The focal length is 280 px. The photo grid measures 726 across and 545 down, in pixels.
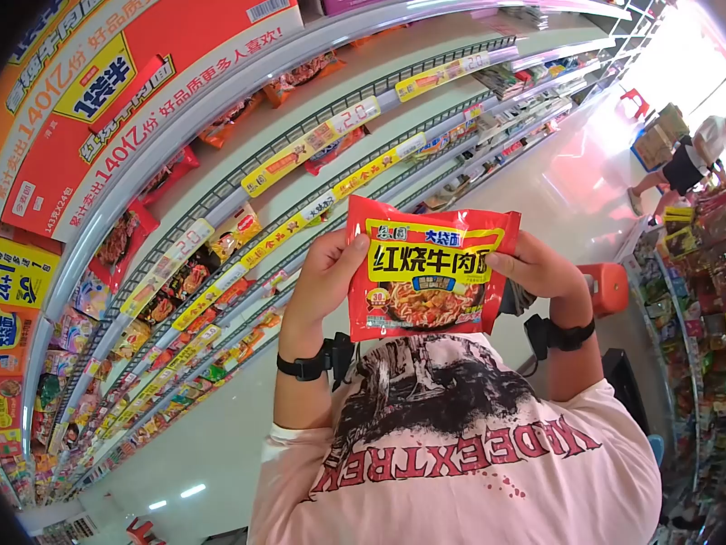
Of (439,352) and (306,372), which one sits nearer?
(306,372)

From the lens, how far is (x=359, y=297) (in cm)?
31.5

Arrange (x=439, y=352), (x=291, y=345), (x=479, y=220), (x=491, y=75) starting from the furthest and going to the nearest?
(x=491, y=75) → (x=439, y=352) → (x=291, y=345) → (x=479, y=220)

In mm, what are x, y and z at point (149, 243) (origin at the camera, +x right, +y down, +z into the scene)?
(-428, -63, 436)

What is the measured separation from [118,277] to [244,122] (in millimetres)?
416

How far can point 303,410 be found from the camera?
353 millimetres

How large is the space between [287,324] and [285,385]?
0.095 meters

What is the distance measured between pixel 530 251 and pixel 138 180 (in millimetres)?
490

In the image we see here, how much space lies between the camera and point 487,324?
13.33 inches

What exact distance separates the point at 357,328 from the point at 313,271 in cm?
8.7

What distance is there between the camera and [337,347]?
36.1cm

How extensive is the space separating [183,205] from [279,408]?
16.52 inches

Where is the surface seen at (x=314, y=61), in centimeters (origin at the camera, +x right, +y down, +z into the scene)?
(-9.6, -40.9, 42.2)

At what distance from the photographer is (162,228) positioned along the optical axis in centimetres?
44.8

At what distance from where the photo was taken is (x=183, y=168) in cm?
43.3

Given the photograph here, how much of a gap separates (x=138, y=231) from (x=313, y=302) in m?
0.417

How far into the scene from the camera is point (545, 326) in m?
0.330

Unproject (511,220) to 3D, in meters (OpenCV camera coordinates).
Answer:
(0.166, -0.060, 0.278)

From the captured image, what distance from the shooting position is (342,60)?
0.476 meters

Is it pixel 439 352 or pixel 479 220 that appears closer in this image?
pixel 479 220

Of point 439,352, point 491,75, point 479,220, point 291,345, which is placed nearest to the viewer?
point 479,220

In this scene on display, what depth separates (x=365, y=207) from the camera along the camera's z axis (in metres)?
0.280

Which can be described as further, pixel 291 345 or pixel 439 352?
pixel 439 352
